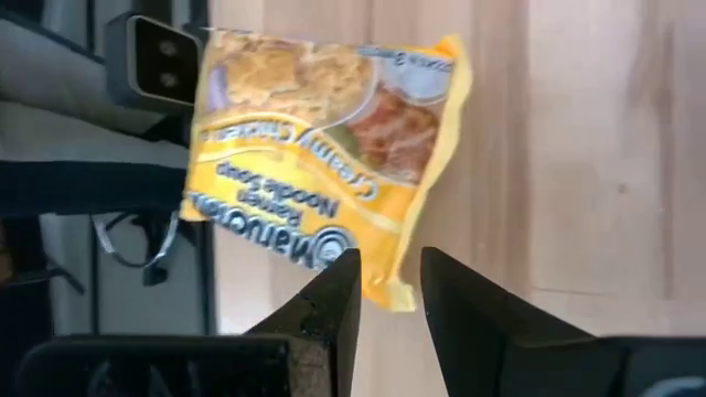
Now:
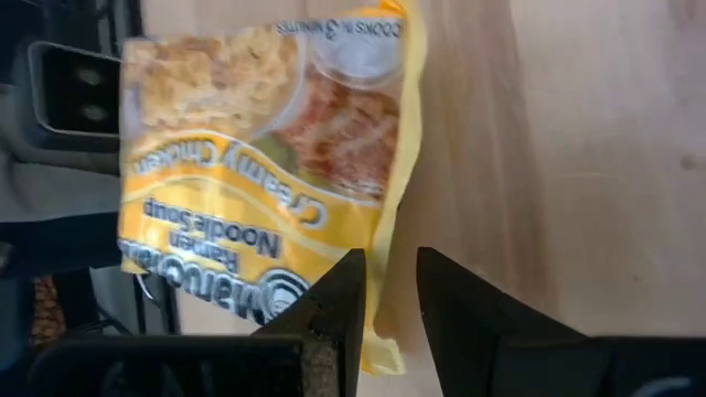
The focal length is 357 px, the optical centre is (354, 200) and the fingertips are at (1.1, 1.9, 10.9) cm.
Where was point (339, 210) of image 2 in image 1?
[386, 188]
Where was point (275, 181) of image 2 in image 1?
[340, 162]
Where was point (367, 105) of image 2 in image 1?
[418, 117]
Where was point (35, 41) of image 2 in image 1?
[134, 15]
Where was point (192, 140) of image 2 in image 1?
[273, 121]
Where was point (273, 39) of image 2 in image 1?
[353, 56]
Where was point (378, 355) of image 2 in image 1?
[397, 294]
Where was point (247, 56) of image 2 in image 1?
[330, 65]
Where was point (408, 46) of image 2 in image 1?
[454, 80]
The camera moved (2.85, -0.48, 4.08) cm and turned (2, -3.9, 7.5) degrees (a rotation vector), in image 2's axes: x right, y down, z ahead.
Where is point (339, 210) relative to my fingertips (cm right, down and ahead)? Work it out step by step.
Same point in image 1: (386, 188)
Lens distortion: small
Without the rotation = (386, 188) rotated by (-2, 3.9, -7.5) degrees = (410, 195)
Disparity in x = 410 − 339 = 71 px
Pixels from centre = 410 − 354 = 56 px
Depth = (focal length × move right − pixels from centre × move ahead) ÷ disparity = (357 × 2.85 − 56 × 4.08) ÷ 71 = (1017.45 − 228.48) ÷ 71 = 788.97 ÷ 71 = 11.1 cm
Right of the camera = (x − centre x) × depth ÷ focal length = (339 − 354) × 11.1 ÷ 357 = -0.5 cm
Down from the camera = (y − centre y) × depth ÷ focal length = (210 − 200) × 11.1 ÷ 357 = 0.3 cm
From the fingertips = (right, down, depth) − fingertips = (-0.5, 0.3, 11.1) − (1.1, 1.9, 10.9) = (-1.6, -1.6, 0.2) cm
Would the fingertips close on that exact spot? maybe
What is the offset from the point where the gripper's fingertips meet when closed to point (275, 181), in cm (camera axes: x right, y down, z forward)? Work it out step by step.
Same point in image 1: (340, 162)
Lens distortion: small
Without the rotation = (340, 162) rotated by (-2, 3.9, -7.5) degrees = (360, 175)
Disparity in x = 360 − 275 = 85 px
Pixels from centre = 360 − 354 = 6 px
Depth = (focal length × move right − pixels from centre × move ahead) ÷ disparity = (357 × 2.85 − 6 × 4.08) ÷ 85 = (1017.45 − 24.48) ÷ 85 = 992.97 ÷ 85 = 11.7 cm
Right of the camera = (x − centre x) × depth ÷ focal length = (275 − 354) × 11.7 ÷ 357 = -2.6 cm
Down from the camera = (y − centre y) × depth ÷ focal length = (181 − 200) × 11.7 ÷ 357 = -0.6 cm
From the fingertips = (right, down, depth) − fingertips = (-2.6, -0.6, 11.7) − (1.1, 1.9, 10.9) = (-3.7, -2.5, 0.8) cm
Would the fingertips close on that exact spot? no
